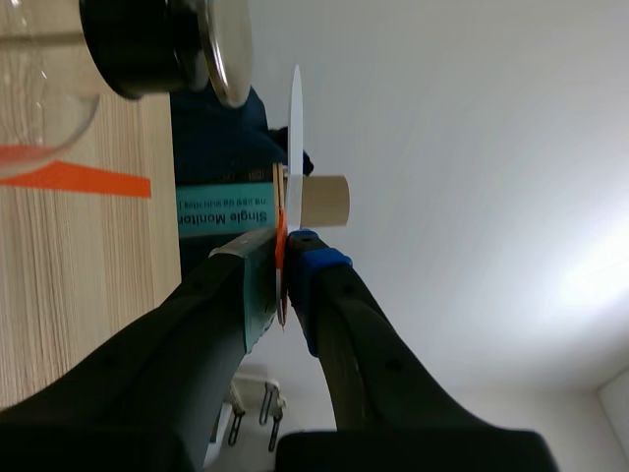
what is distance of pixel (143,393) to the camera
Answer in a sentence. Relative to the camera, pixel (143,393) sits at a depth of 2.4 in.
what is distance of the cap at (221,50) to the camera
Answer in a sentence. Relative to the camera, the cap at (221,50) sits at a depth of 4.1 in.
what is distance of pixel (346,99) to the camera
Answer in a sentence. Relative to the camera, pixel (346,99) sits at a depth of 37.4 in.
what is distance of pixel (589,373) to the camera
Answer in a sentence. Relative to the camera, pixel (589,373) sits at a depth of 82.3 in.
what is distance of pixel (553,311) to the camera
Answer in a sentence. Relative to the camera, pixel (553,311) sits at a depth of 64.6 in.
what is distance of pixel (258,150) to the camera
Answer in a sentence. Relative to the camera, pixel (258,150) sits at a depth of 19.9 in.
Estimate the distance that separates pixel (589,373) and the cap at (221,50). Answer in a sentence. Measured in 3D, the distance from pixel (589,373) to the cap at (221,50) is 103.3 in.
